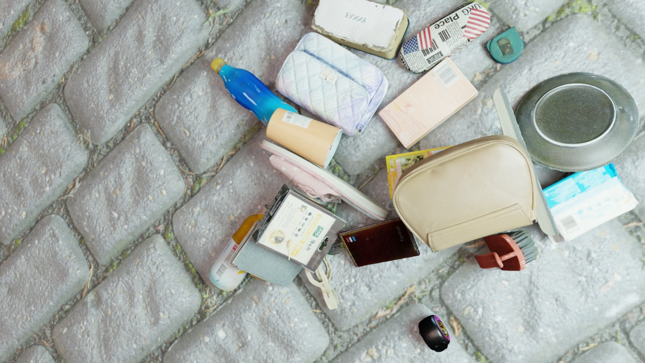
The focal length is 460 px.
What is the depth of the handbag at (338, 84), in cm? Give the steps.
Edge pixels: (287, 56), (377, 110)
True size ≈ 19.6 cm
Apparent size = √((377 - 287)² + (110 - 56)²) = 105 px
Depth = focal length · true size / apparent size = 460 · 19.6 / 105 = 85.9 cm
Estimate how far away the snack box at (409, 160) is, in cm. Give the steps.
Edge pixels: (390, 197), (451, 146)
True size ≈ 14.2 cm
Apparent size = √((451 - 390)² + (197 - 146)²) = 80 px
Depth = focal length · true size / apparent size = 460 · 14.2 / 80 = 81.7 cm
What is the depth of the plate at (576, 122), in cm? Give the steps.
Edge pixels: (514, 113), (638, 113)
True size ≈ 19.6 cm
Apparent size = 638 - 514 = 124 px
Depth = focal length · true size / apparent size = 460 · 19.6 / 124 = 72.7 cm
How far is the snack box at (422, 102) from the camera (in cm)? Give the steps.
Edge pixels: (391, 130), (463, 74)
True size ≈ 16.5 cm
Apparent size = √((463 - 391)² + (130 - 74)²) = 91 px
Depth = focal length · true size / apparent size = 460 · 16.5 / 91 = 83.4 cm
